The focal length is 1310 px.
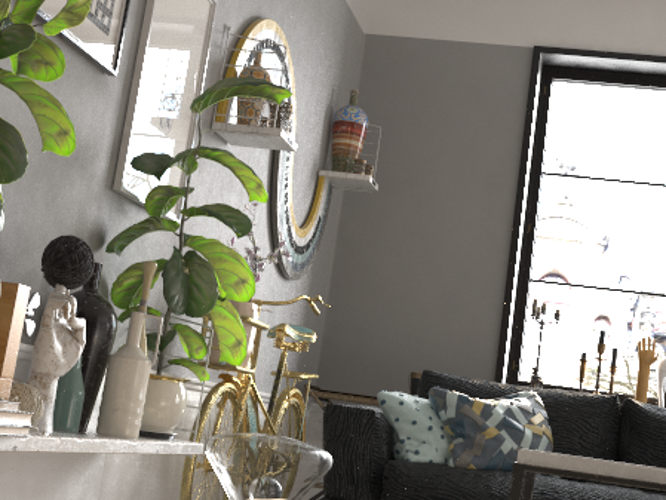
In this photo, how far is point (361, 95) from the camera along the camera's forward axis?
714 centimetres

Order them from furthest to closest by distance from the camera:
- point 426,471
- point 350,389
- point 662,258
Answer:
point 662,258
point 350,389
point 426,471

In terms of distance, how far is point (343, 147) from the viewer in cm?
653

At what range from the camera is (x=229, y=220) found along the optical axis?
13.0 ft

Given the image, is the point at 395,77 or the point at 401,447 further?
the point at 395,77

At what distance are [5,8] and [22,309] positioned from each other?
71 centimetres

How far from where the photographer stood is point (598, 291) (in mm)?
37255

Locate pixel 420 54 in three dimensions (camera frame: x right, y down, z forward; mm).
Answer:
(479, -1072, 7115)

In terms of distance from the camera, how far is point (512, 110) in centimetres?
696

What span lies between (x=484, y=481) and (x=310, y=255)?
1.71 m

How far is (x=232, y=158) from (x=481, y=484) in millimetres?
1784

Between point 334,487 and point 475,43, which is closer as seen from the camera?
point 334,487

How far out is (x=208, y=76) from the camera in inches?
184

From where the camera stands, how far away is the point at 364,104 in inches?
281

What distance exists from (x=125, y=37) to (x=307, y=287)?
2843mm

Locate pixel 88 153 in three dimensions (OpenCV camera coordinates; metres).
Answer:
(-0.69, -0.28, 3.74)

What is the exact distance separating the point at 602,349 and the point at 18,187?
161 inches

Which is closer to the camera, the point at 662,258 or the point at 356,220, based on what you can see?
the point at 356,220

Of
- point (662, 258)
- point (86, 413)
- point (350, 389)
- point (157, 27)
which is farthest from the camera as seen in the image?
point (662, 258)

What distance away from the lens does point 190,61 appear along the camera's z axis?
442 centimetres

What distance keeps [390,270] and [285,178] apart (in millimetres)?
1375

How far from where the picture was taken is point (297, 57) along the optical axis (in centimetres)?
586

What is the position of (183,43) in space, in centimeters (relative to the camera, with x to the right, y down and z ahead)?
(-50, -68, 432)
